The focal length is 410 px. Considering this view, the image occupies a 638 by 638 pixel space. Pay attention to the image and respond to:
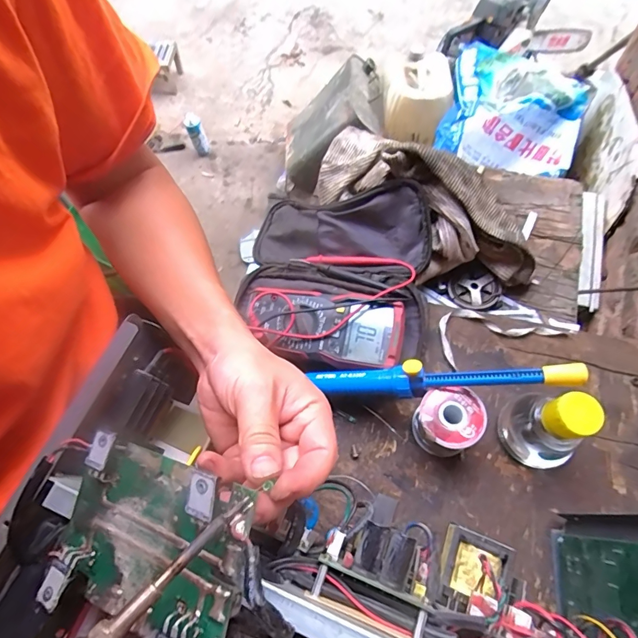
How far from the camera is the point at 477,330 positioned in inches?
19.77

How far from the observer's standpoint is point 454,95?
1340 millimetres

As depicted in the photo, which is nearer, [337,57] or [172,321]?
[172,321]

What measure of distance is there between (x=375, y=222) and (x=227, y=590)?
0.430 metres

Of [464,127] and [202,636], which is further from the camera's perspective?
[464,127]

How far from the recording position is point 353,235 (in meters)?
0.533

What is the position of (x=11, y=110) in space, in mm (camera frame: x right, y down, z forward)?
(-169, -114, 233)

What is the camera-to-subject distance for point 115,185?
0.365 m

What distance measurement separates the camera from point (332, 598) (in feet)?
0.817

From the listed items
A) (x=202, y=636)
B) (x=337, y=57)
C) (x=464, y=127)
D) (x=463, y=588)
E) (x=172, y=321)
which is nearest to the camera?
(x=202, y=636)

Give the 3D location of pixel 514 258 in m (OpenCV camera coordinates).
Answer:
(0.238, -0.073, 0.501)

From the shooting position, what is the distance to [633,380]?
0.467 meters

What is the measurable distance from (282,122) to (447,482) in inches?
80.94

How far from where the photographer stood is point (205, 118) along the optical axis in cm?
218.4

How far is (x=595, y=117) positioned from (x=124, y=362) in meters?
1.390

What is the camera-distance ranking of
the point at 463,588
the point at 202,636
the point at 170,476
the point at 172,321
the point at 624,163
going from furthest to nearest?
the point at 624,163, the point at 172,321, the point at 463,588, the point at 170,476, the point at 202,636

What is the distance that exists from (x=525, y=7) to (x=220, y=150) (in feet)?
4.217

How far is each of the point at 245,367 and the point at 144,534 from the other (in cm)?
10.5

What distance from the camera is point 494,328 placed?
498 millimetres

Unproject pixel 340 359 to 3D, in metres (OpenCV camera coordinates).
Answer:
(0.024, 0.044, 0.456)

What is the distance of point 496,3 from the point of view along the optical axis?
1441 mm

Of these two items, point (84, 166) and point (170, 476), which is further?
point (84, 166)

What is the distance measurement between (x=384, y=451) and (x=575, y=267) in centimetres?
34.7
